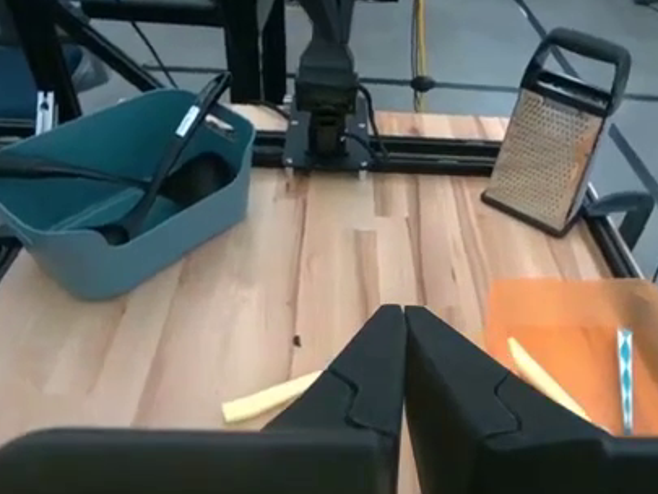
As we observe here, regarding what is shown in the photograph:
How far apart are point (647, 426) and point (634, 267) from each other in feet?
0.717

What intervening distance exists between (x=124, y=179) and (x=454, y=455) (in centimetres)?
63.6

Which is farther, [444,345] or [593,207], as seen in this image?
[593,207]

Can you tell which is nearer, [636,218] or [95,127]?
[95,127]

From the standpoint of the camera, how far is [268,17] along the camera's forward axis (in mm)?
1276

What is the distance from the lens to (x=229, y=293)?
605 millimetres

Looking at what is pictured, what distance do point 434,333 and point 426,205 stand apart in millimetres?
659

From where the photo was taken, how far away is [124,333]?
56.1cm

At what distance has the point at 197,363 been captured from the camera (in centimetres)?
53.7

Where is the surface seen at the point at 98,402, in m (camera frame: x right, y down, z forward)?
(-0.214, 0.144, 0.503)

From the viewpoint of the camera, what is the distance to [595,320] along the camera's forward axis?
0.573m

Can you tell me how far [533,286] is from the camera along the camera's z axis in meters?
0.544

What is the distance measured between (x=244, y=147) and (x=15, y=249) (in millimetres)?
298

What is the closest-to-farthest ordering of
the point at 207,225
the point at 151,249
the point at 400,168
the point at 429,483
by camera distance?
the point at 429,483
the point at 151,249
the point at 207,225
the point at 400,168

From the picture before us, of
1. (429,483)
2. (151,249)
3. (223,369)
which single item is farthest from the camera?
(151,249)

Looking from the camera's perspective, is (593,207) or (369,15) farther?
(369,15)

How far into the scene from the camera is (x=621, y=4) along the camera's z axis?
159.29 inches

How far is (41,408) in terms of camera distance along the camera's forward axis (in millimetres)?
498

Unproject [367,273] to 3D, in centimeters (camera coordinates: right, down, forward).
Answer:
(4.8, 3.2, 63.2)

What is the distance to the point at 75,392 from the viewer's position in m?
0.511

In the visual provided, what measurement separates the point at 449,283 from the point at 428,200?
158mm

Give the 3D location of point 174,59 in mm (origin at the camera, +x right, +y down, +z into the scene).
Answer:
(-891, -1090, 3082)

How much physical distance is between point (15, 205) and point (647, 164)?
102.87 inches
